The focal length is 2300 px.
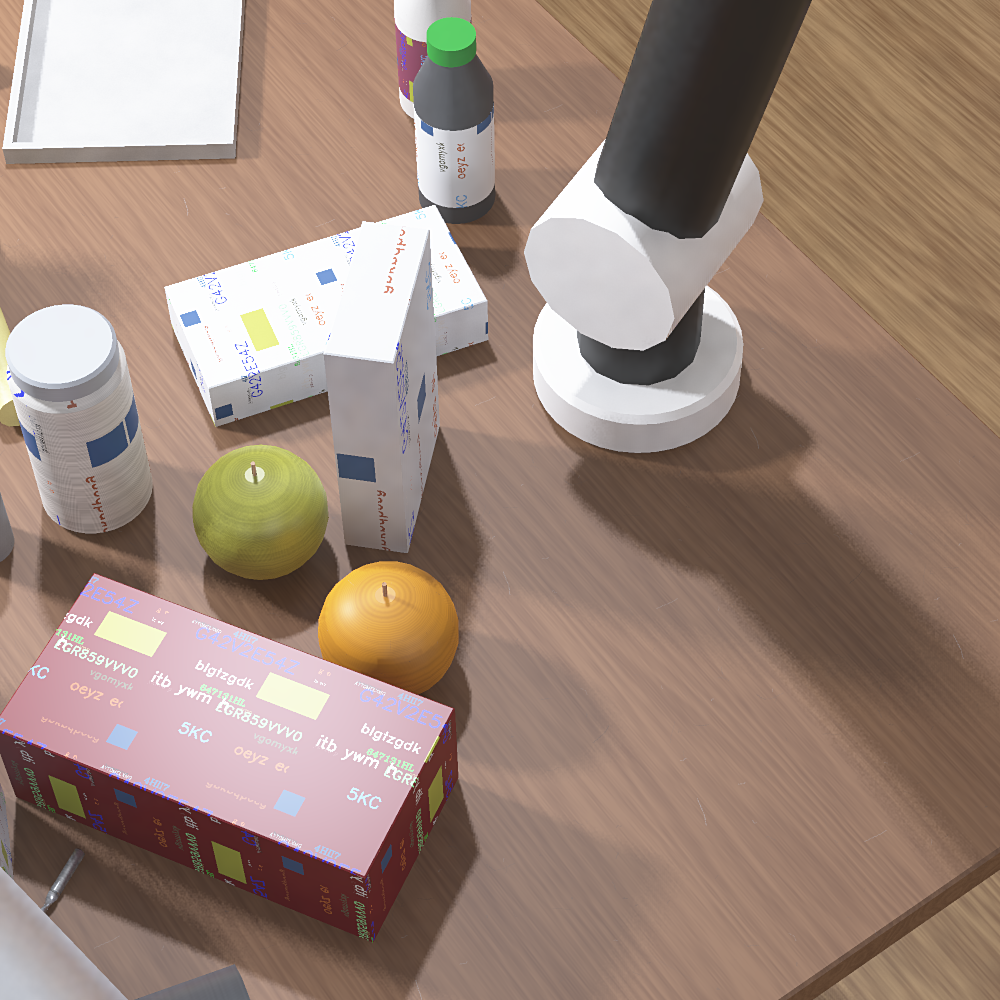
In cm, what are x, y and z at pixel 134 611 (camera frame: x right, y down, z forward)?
(-19.4, 5.9, 122.1)

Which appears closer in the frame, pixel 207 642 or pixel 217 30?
pixel 207 642

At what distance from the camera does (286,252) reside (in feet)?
4.66

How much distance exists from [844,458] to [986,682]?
170 mm

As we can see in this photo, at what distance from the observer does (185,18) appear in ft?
5.25

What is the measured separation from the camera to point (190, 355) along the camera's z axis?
1391mm

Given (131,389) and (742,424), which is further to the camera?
(742,424)

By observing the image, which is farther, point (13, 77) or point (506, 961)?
point (13, 77)

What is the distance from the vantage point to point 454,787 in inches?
48.75

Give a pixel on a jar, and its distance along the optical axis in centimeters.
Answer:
[79,418], 125.1 centimeters

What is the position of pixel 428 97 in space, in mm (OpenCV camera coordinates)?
(-44, -246, 1407)

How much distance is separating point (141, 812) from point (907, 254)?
1.57 m

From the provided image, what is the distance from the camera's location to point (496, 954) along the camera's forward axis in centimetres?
118.0

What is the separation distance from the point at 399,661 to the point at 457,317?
26.5cm

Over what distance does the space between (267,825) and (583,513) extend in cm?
30.3

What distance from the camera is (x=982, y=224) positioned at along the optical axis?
2.58 m

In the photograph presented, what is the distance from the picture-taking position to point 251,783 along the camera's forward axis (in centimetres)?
115.8

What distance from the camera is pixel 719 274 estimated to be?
145.6 cm
